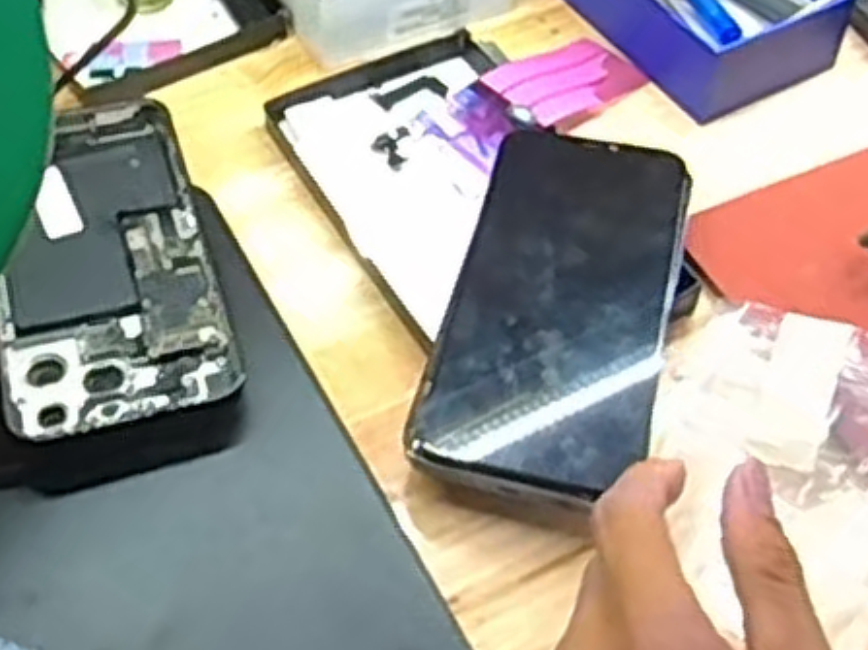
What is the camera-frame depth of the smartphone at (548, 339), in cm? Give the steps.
Edge pixels: (590, 138), (520, 498)
Actual size across the line of sight ~ 13.4 cm
Size in pixels = sqrt((590 - 520)**2 + (498 - 138)**2) = 367 px
Focal length ~ 1260 px
Distance from the camera = focal length * actual size / size in pixels = 1260 * 13.4 / 367 = 46.0 cm
